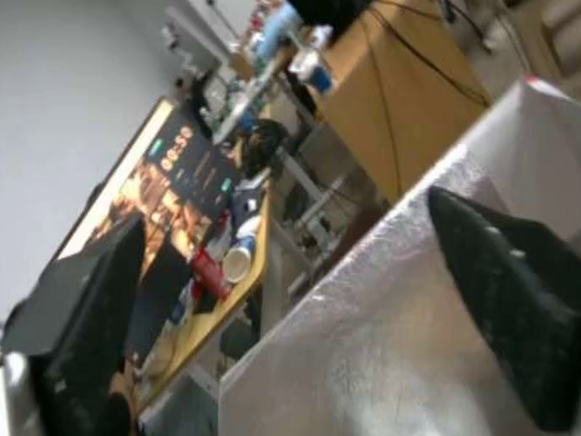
[request] Is the point at <99, 50> nearer to the camera than the point at <404, 61>, or the other way round?
[reply] The point at <404, 61>
[request] How far back from the lens is the point at <332, 0> (m)?
[reply] 1.65 metres
[request] Can you estimate how far the point at <99, 50> is from the point at <332, 0> (m)?
[reply] 4.01 metres
[request] Which is farther out, the point at <229, 272> or the point at <401, 120>?
[reply] The point at <401, 120>
[request] Estimate how far from the lens the point at <181, 414> is. I need it in m.
[reply] 1.66 metres
[request] depth of the point at <349, 13>
I need it in m.
[reply] 1.67 metres
[request] How far is the point at <404, 61> away from the point at <349, 13> (m)?
[reply] 0.34 metres
[request] What distance is there between the point at <181, 414> and the point at <229, 272> (m)?
[reply] 0.64 metres
